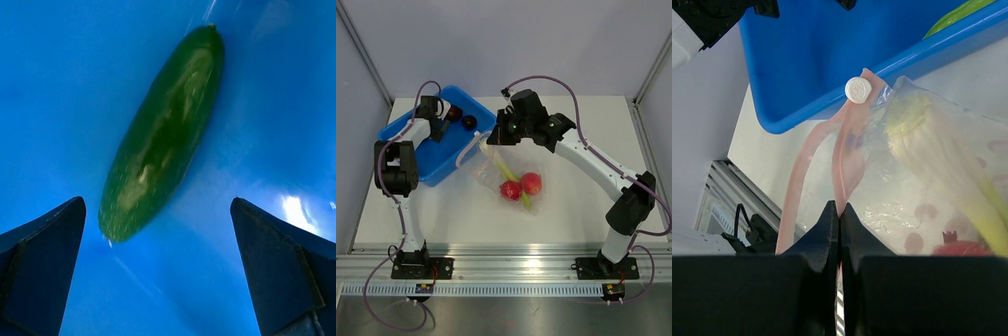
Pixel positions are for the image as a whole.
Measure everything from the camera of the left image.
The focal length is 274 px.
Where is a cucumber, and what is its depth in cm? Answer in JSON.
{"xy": [163, 134], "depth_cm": 16.4}
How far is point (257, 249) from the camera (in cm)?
11.4
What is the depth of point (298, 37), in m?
0.138
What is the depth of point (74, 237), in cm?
13.0
